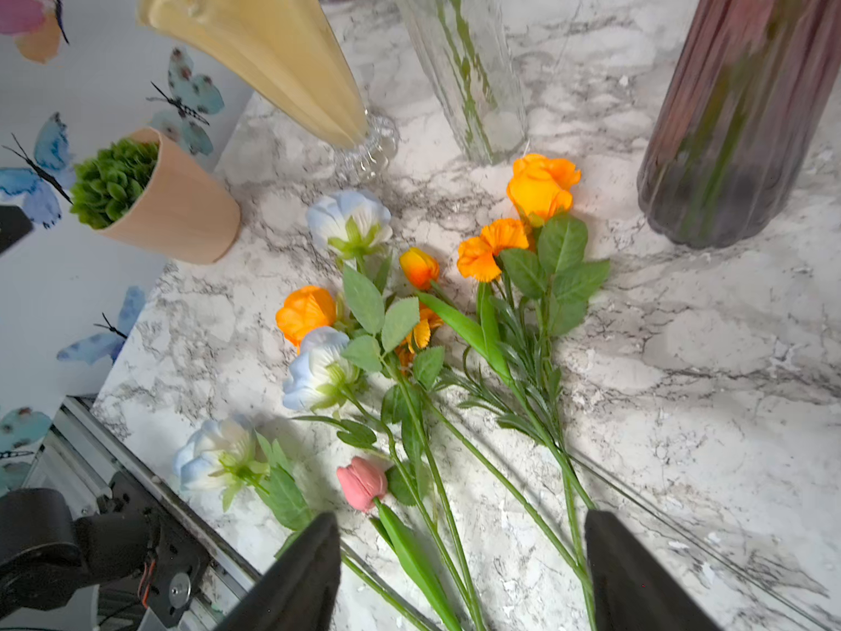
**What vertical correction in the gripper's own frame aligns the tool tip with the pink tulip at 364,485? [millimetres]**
down: 169

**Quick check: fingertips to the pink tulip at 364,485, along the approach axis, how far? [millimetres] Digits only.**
165

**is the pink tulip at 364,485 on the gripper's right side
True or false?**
False

